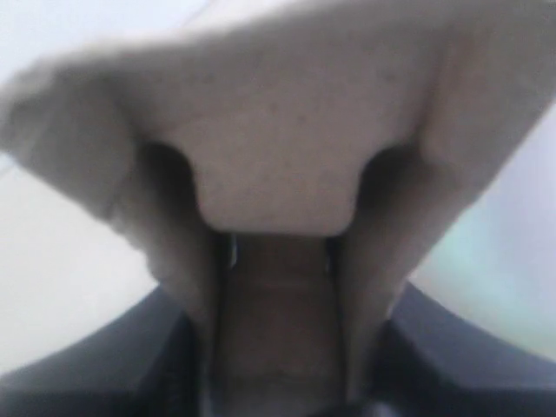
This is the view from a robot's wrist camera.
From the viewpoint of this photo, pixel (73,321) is 353 millimetres away.
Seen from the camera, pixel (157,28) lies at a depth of 387 millimetres.
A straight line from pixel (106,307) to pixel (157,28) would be 246 millimetres long.
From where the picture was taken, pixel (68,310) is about 356 millimetres away.
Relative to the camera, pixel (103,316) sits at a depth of 352 millimetres.
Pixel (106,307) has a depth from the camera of 355 millimetres.
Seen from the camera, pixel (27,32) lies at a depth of 375 millimetres.
